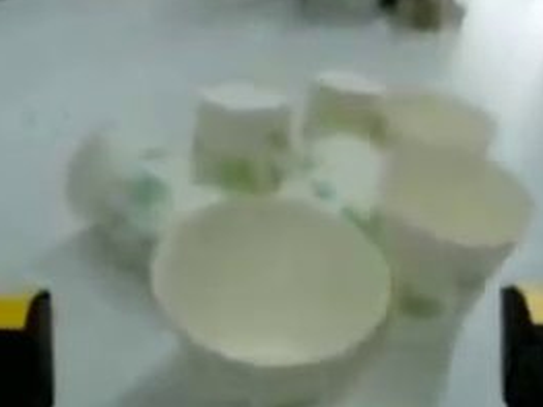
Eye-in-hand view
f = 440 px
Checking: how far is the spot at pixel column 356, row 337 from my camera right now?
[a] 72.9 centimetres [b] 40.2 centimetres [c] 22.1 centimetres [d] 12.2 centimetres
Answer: d
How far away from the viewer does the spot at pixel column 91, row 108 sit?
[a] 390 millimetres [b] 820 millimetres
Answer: a
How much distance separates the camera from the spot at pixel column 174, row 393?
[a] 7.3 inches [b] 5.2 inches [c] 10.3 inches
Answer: a
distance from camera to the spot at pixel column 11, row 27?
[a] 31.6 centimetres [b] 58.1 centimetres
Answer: b
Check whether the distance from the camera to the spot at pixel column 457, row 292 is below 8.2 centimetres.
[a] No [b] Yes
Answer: a
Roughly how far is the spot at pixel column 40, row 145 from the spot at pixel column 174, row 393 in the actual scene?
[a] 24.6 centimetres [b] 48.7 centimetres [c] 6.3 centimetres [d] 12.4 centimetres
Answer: a
